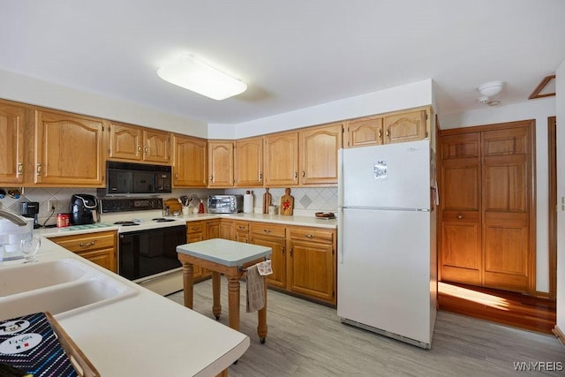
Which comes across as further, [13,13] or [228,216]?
[228,216]

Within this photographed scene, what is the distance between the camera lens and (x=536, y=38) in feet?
5.68

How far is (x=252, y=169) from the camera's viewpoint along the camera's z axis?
3695mm

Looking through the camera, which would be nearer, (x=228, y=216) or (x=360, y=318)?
(x=360, y=318)

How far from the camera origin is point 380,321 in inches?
83.7

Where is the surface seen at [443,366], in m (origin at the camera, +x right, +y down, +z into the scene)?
(1.14, 1.26, 1.79)

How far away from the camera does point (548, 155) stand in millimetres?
2834

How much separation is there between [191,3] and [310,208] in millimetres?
2645

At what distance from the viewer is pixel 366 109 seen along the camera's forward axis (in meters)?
2.69

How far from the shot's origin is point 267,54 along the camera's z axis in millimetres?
1927

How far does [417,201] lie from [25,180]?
3380mm

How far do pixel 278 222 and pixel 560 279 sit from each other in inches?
99.2

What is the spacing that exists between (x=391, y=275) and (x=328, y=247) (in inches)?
28.3

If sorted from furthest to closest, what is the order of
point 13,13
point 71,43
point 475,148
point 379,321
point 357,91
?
point 475,148 > point 357,91 > point 379,321 > point 71,43 > point 13,13

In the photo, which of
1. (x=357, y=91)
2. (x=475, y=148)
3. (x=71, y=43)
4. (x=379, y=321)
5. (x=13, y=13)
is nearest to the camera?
(x=13, y=13)

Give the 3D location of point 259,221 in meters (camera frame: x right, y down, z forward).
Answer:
(-0.28, 0.41, 3.17)

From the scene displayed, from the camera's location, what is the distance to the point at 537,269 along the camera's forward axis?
9.56ft

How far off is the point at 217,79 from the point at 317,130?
140cm

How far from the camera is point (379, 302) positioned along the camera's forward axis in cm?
212

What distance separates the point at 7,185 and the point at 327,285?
3.07m

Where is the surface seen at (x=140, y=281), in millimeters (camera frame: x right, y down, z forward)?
(-1510, 988, 2691)

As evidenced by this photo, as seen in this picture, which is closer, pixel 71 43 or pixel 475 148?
pixel 71 43

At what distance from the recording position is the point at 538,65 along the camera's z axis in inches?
82.6
